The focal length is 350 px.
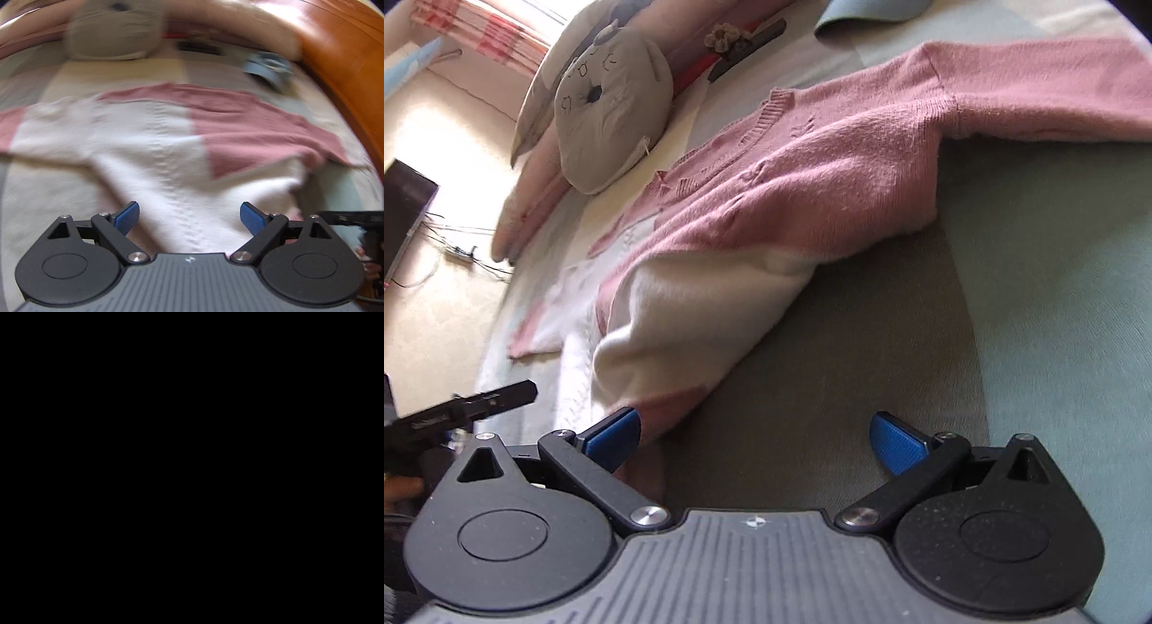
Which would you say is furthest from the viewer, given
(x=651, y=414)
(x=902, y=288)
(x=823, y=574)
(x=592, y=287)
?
(x=592, y=287)

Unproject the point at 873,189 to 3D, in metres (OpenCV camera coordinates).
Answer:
(0.053, -0.064, 0.147)

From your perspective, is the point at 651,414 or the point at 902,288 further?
the point at 651,414

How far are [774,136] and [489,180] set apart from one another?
7.815 feet

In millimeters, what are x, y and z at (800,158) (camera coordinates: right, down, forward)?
(23, -89, 170)

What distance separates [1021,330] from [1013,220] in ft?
0.185

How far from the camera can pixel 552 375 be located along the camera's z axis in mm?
439

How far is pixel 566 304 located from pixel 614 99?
364 millimetres

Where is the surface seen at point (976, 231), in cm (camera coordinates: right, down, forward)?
(10.9, -4.9, 14.8)

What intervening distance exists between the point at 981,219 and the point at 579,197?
0.854m

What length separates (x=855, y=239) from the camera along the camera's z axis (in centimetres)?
15.8

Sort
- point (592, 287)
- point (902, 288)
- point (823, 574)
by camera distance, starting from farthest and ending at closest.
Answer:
point (592, 287), point (902, 288), point (823, 574)

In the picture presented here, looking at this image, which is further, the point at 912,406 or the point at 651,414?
the point at 651,414

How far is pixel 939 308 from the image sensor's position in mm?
151

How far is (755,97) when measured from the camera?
1.159 feet

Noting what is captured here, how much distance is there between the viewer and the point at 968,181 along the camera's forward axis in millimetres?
158

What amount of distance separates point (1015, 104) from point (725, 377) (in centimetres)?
22.7

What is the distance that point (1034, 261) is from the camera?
124 millimetres

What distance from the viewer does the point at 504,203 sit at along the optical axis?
0.982 metres

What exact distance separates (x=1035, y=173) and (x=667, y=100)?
1.837ft

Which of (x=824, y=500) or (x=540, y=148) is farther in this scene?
(x=540, y=148)

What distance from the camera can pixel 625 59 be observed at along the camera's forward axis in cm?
46.1

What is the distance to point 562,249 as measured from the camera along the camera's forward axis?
65.7 cm
